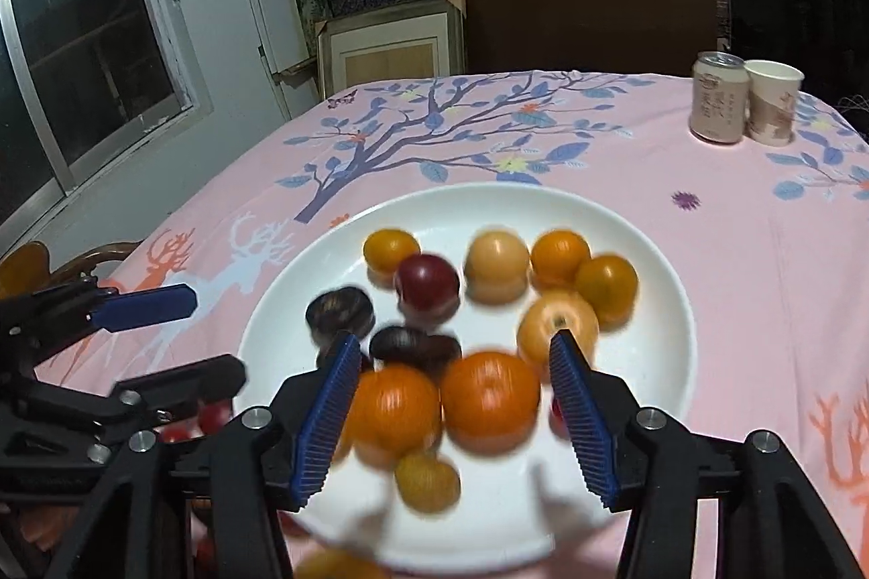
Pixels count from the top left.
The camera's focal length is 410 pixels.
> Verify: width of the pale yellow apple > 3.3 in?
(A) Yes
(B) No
B
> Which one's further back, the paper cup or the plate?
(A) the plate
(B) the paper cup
B
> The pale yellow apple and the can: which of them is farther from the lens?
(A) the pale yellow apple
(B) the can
B
